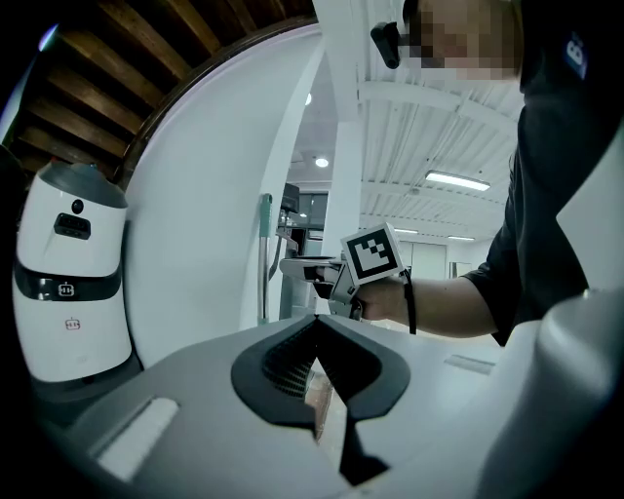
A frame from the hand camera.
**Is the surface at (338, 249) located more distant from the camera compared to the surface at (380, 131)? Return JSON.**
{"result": false}

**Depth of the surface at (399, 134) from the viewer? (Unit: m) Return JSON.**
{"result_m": 1.47}

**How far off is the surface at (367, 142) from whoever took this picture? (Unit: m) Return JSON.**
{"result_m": 1.76}

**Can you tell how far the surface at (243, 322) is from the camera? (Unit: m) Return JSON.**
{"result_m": 0.26}

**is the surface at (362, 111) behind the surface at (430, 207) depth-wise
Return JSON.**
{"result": false}

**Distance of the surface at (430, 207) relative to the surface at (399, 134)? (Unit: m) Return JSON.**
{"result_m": 2.44}

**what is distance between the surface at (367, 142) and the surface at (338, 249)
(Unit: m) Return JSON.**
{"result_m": 1.70}

